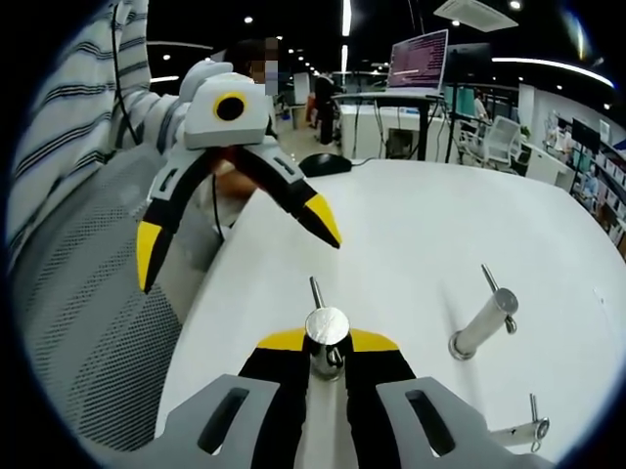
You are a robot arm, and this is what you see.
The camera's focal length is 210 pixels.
The range from the camera to point (316, 71) is four hundred nine centimetres.
The gripped metal pin @ (327, 324) has a depth from the camera of nine centimetres.
Along the camera's viewing axis, point (198, 313) is sixteen centimetres out.
Depth-wise, point (212, 297) exceeds point (167, 185) by five centimetres.
The z-distance from the camera to point (455, 121) is one hundred forty centimetres.
distance from point (316, 71) to the gripped metal pin @ (327, 324) is roughly five hundred ninety-five centimetres
The distance from the camera to point (473, 273) is eighteen centimetres.
From the lens, point (285, 305) is about seventeen centimetres away.
